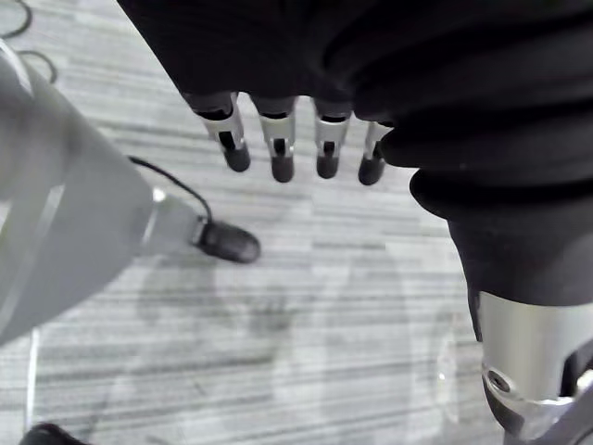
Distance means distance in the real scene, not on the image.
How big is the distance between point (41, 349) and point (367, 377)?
1.931 ft

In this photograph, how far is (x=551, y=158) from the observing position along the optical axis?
5.0cm

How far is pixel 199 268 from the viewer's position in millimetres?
528

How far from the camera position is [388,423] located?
1.949 feet

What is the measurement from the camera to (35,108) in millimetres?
100

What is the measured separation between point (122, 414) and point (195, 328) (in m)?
0.172

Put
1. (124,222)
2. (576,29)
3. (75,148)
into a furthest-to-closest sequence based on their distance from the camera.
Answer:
(124,222) > (75,148) > (576,29)

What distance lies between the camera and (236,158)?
0.173 m

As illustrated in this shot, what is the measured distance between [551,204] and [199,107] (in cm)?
12.1

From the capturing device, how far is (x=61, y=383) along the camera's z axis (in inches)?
17.64

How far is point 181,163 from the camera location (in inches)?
21.28

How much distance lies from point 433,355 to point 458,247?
0.677 metres

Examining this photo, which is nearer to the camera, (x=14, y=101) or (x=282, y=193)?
(x=14, y=101)

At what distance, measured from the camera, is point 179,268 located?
20.42 inches

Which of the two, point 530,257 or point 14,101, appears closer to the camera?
point 530,257

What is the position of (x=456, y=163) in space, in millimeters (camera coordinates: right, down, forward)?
(33, -15, 60)

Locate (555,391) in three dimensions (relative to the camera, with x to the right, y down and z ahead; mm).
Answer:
(80, 51, 88)

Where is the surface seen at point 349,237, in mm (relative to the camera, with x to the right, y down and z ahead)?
(100, 11, 621)

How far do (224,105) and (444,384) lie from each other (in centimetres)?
75.4

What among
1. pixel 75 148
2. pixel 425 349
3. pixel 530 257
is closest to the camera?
pixel 530 257

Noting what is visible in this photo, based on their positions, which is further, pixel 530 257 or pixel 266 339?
pixel 266 339

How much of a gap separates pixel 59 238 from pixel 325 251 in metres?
0.500

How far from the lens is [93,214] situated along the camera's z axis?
0.148m
